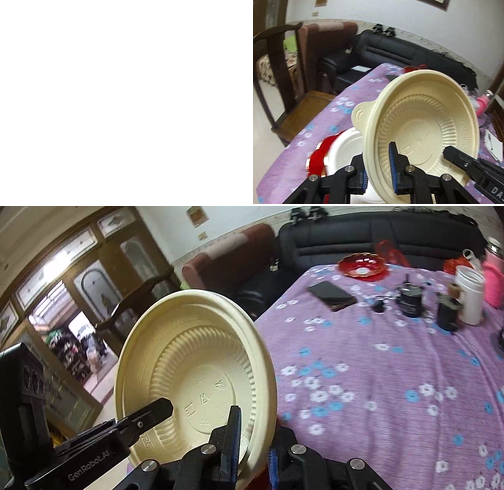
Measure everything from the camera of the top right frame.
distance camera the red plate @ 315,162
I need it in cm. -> 17.5
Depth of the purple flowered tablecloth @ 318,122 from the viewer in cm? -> 28.6
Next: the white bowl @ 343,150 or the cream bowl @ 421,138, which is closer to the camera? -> cream bowl
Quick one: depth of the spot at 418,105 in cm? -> 14.1
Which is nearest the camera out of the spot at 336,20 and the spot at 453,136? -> spot at 453,136
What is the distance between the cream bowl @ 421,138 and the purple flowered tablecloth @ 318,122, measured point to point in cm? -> 26.0
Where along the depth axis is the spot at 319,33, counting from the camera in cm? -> 96.4
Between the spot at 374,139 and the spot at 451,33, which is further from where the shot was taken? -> spot at 451,33
